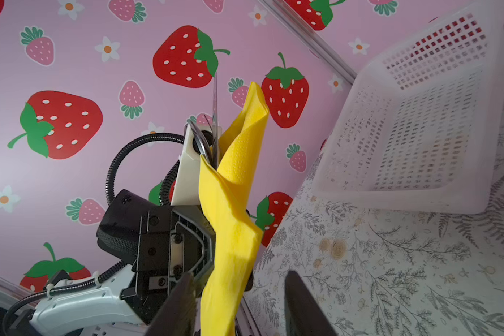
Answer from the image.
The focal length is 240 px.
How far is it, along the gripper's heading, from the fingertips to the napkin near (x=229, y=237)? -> Roughly 0.030 m.
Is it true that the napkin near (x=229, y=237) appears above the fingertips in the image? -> Yes.
